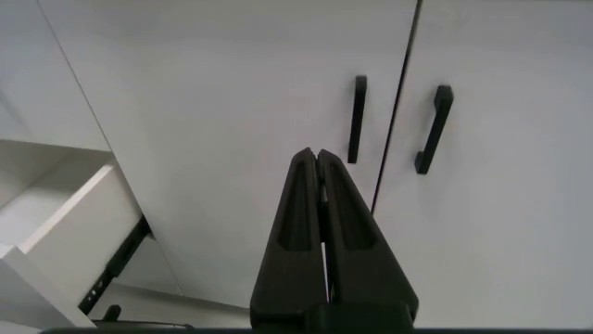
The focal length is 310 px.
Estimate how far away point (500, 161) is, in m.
0.31
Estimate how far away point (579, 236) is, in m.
0.35
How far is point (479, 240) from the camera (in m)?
0.39
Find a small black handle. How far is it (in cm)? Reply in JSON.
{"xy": [443, 96], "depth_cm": 26.1}
